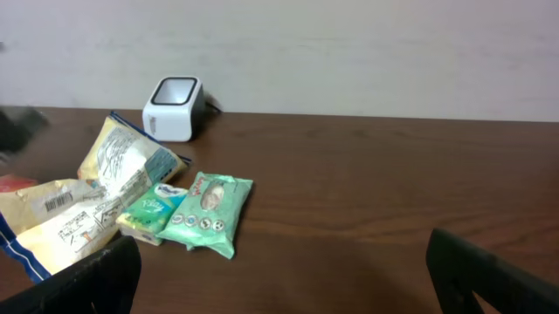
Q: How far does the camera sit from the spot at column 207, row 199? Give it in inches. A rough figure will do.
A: 13 in
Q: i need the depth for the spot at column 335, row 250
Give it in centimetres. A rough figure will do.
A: 30 cm
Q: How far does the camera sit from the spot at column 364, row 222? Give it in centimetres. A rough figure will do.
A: 33 cm
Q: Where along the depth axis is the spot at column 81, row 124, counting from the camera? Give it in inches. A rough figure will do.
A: 23 in
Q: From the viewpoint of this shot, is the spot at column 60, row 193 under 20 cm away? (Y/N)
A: N
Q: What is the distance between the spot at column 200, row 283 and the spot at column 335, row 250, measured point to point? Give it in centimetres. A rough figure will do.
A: 14 cm
